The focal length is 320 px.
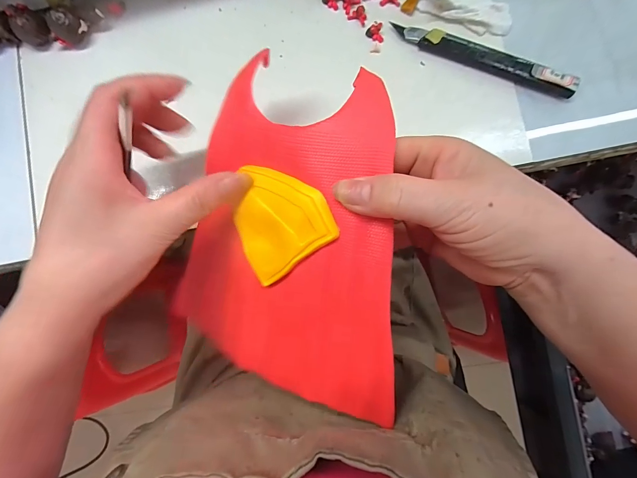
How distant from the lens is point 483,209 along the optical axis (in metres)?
0.149

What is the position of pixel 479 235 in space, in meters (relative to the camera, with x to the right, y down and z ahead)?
(0.077, -0.002, 0.153)

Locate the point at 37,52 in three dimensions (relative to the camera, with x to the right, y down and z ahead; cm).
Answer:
(-24.1, -16.0, 27.7)

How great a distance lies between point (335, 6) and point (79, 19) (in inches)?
8.15

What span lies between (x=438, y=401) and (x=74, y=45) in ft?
1.288

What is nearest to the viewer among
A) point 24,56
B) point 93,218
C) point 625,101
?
point 93,218

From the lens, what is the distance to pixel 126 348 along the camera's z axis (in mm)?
1026

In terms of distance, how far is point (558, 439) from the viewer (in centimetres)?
40.8

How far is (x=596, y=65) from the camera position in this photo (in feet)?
0.831

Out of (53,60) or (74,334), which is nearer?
(74,334)

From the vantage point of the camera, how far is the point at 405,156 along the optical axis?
0.590ft

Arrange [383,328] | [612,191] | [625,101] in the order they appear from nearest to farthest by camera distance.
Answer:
[383,328]
[625,101]
[612,191]

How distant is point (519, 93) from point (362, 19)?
13.7cm

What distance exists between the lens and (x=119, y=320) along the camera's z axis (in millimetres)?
1009

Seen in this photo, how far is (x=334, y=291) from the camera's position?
19.0 cm

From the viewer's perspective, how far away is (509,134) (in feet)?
0.811

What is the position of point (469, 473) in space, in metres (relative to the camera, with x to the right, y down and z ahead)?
(0.070, 0.109, 0.150)

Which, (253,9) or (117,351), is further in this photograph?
(117,351)

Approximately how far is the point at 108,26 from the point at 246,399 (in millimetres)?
325

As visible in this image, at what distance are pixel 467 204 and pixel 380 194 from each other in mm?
40

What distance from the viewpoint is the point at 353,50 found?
0.263 meters

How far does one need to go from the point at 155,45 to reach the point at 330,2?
0.512ft

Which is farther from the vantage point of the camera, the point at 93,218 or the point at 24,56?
the point at 24,56
